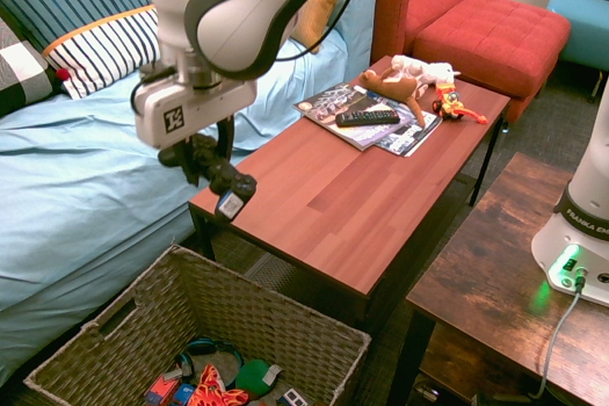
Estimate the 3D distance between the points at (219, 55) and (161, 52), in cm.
15.6
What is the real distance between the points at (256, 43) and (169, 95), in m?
0.179
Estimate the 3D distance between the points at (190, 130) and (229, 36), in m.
0.215
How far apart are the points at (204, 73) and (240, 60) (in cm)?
13.6
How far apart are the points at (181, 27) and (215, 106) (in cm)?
12.8
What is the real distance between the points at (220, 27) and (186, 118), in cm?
20.0
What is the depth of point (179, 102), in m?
0.601
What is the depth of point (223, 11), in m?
0.450
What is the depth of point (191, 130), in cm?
63.9
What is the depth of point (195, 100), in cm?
62.3
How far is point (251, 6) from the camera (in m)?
0.449
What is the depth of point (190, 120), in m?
0.628
